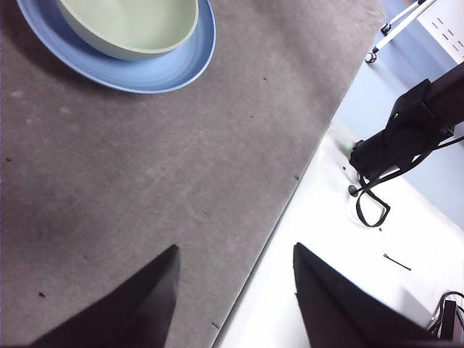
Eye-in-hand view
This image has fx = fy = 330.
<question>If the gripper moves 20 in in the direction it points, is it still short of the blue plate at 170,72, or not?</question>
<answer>no</answer>
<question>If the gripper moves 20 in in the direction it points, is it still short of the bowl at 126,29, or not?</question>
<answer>no</answer>
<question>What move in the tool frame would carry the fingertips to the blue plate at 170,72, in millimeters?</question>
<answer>left: 85 mm, then up: 47 mm, then forward: 325 mm</answer>
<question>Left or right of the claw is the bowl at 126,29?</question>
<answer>left</answer>
